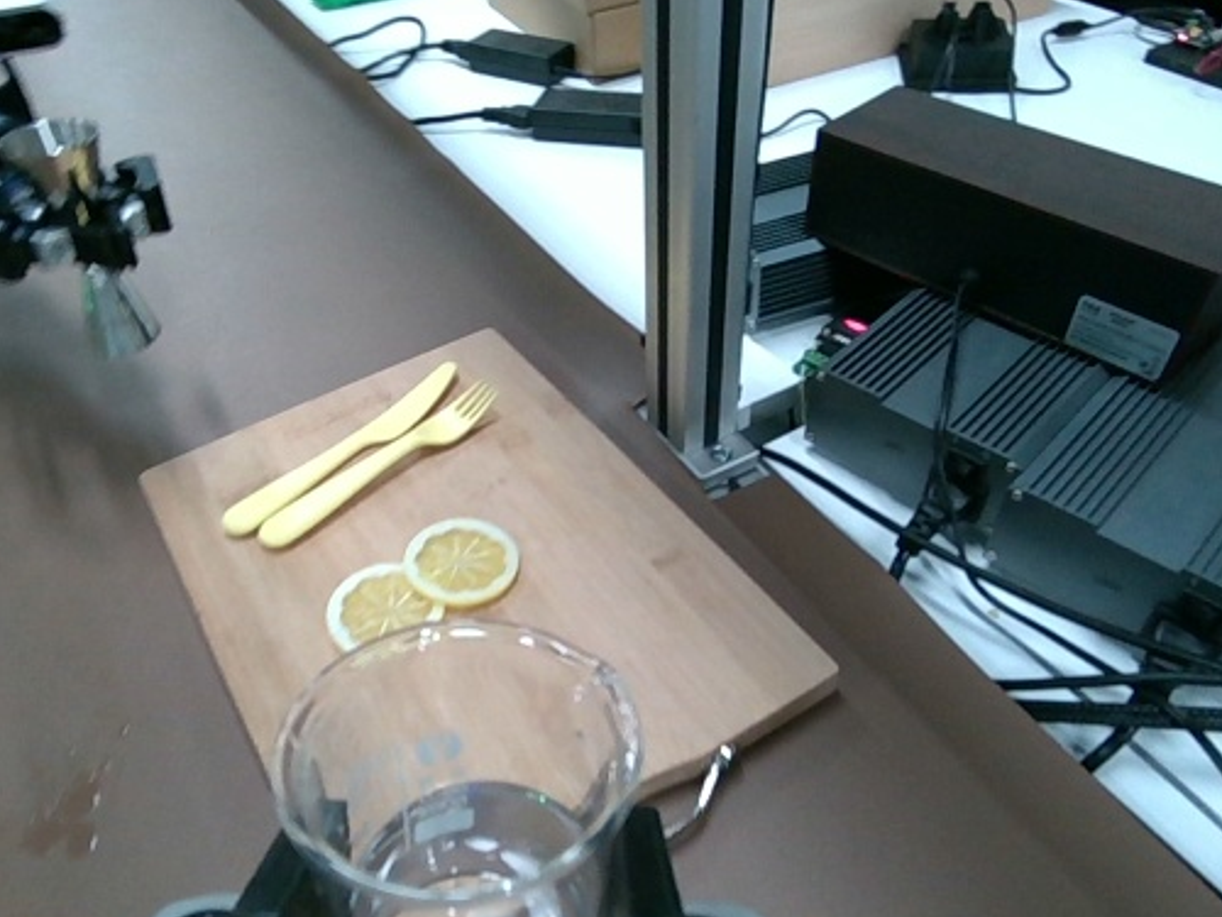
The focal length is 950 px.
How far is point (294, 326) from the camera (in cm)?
66.8
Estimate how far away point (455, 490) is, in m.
0.516
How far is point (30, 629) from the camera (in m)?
0.498
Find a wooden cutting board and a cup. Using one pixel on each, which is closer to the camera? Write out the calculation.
Wooden cutting board: at (621, 575), depth ~ 46.5 cm
Cup: at (458, 764), depth ~ 16.6 cm
Comparison: 16.6 < 46.5
Answer: cup
